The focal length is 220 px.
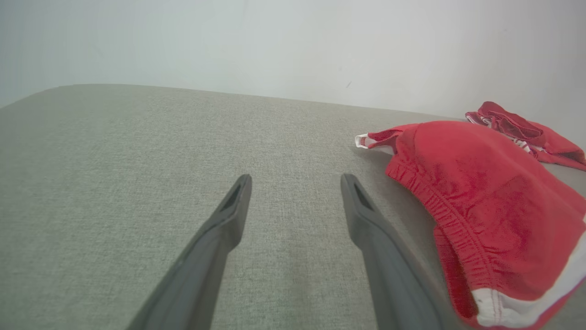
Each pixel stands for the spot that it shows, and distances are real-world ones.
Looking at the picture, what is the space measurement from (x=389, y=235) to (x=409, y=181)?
149 mm

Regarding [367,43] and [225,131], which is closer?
[225,131]

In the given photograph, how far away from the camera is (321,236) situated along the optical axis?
0.596ft

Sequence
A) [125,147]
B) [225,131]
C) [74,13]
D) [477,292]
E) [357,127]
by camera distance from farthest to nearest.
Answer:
[74,13] → [357,127] → [225,131] → [125,147] → [477,292]

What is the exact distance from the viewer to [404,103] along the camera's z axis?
649 millimetres

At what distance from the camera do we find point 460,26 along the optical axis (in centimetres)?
53.7

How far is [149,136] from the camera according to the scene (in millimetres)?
248

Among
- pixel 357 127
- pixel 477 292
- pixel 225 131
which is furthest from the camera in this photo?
pixel 357 127

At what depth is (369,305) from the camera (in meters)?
0.145

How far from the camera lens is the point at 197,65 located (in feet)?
1.676

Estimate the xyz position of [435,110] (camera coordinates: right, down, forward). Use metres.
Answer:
(0.436, -0.198, 0.669)

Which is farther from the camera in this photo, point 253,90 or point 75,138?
point 253,90

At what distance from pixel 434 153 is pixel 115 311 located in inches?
9.79

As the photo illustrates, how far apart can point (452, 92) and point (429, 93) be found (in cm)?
7.6

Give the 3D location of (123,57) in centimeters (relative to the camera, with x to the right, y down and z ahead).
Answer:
(-38.3, -26.2, 47.7)

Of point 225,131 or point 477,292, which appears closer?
point 477,292

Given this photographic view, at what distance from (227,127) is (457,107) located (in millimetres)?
731

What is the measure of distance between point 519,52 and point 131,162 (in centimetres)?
95.1

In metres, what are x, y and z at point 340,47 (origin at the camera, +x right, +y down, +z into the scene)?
(0.115, -0.311, 0.536)

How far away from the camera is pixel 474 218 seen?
159mm

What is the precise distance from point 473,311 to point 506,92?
83.2 cm

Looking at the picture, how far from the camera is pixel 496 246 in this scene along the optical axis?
0.484 feet

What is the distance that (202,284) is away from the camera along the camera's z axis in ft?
0.202
